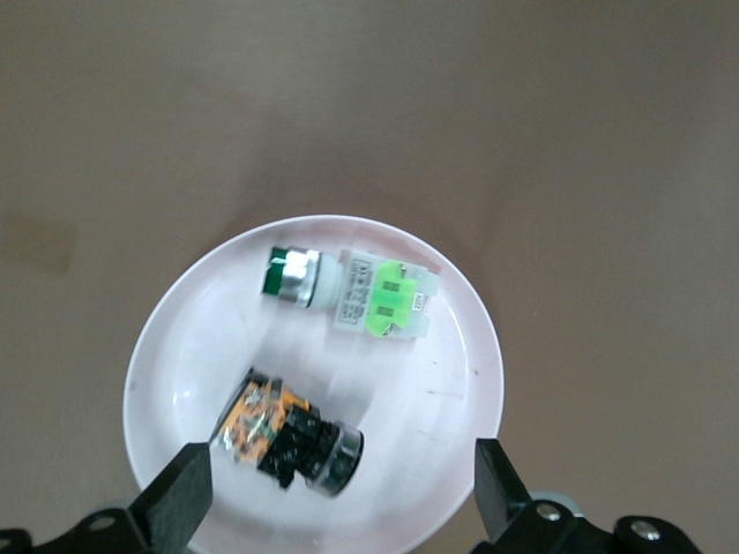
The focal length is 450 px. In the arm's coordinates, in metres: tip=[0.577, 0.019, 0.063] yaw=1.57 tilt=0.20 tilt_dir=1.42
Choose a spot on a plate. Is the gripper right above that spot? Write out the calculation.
Plate: at (422, 397)
Where the gripper would land: (326, 385)
Offset right in the picture ~ 0.052 m
Offset up in the picture ~ -0.012 m
Picture right, in the arm's axes = (cos(yaw), sin(yaw)) = (cos(1.57), sin(1.57)) = (0.001, 1.000)
Picture up, in the arm's axes = (-sin(yaw), cos(yaw)) = (-1.000, 0.001)
Move = offset right * picture right + offset up * picture up = 0.052 * (0.001, 1.000) + (-0.012) * (-1.000, 0.001) = (0.012, 0.052) m
Goal = tip + move = (0.577, 0.019) + (0.012, 0.052) = (0.589, 0.071) m
Length of the move = sqrt(0.012**2 + 0.052**2) = 0.053 m
Lined up (within 0.02 m)? 0.053 >= 0.02, so no
